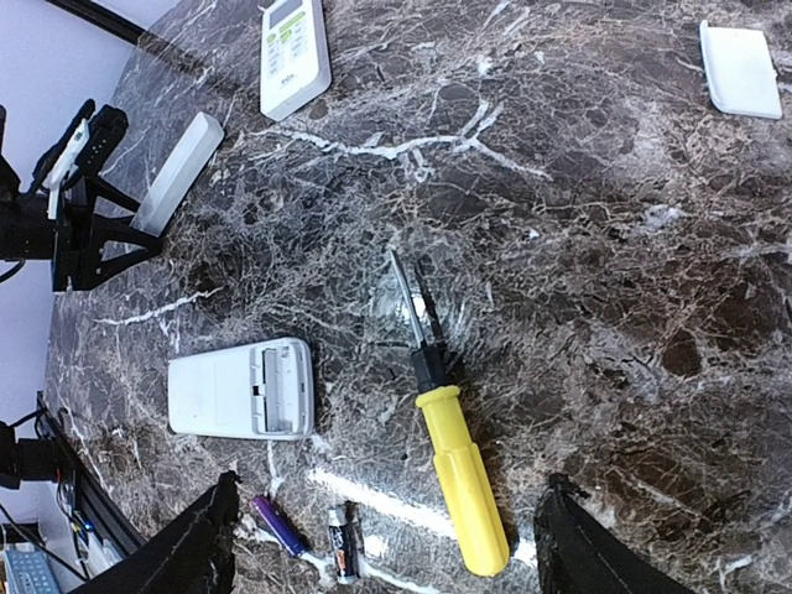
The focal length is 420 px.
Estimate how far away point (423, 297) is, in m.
0.20
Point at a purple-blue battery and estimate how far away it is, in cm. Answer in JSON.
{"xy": [276, 520], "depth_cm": 21.2}
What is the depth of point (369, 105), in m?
0.23
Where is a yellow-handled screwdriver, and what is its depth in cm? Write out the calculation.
Position in the image: (458, 457)
Edge pixels: (424, 418), (460, 407)
Size in the image = √((460 - 424)² + (418 - 407)²) = 38 px
Real size ≈ 1.5 cm
Depth = focal length × real size / size in the image = 420 × 1.5 / 38 = 16.6 cm
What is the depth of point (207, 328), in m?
0.28
